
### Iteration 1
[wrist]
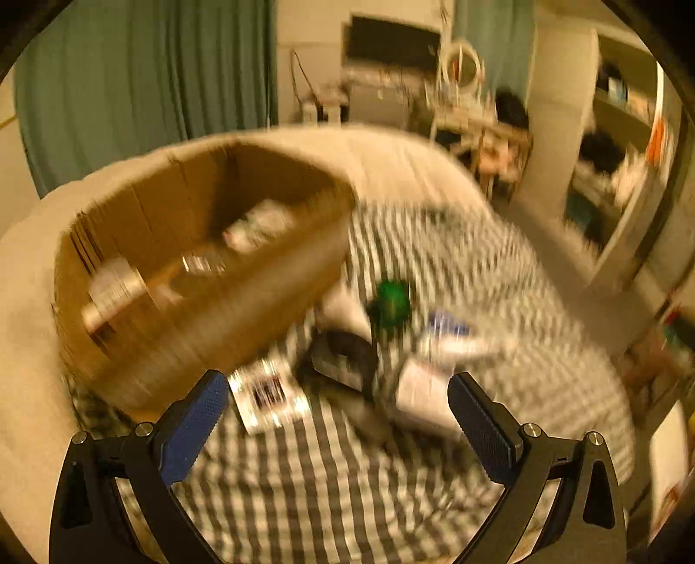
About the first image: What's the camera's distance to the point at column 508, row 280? 341 mm
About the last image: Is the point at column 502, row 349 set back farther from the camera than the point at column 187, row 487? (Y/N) Y

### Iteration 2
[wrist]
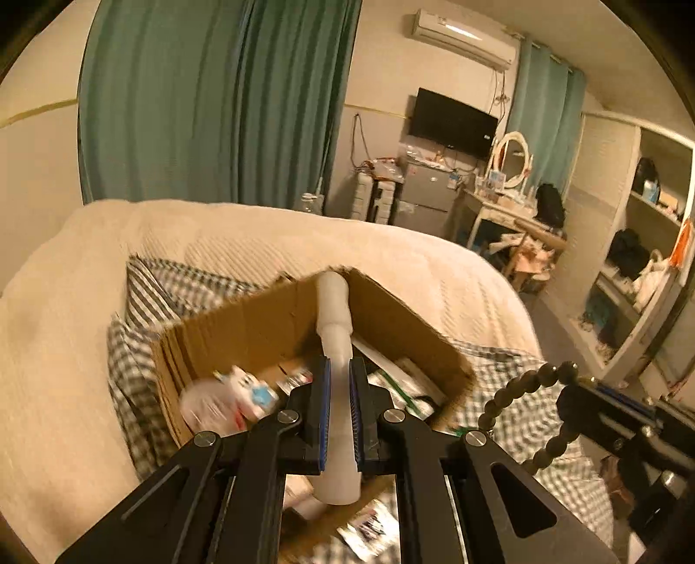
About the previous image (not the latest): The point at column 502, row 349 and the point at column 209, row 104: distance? 2581 mm
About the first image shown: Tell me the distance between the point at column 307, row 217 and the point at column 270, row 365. 152 mm
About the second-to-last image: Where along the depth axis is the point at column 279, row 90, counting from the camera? 1666 mm
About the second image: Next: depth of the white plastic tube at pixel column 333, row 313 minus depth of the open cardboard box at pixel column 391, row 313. -187 mm
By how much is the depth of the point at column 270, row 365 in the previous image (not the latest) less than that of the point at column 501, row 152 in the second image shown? 1473 mm
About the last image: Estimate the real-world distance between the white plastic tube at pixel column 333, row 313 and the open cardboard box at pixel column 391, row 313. 199 mm
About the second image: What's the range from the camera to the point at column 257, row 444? 66 mm
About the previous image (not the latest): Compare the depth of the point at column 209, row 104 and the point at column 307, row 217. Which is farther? The point at column 209, row 104
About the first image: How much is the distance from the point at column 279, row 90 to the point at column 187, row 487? 2423 mm
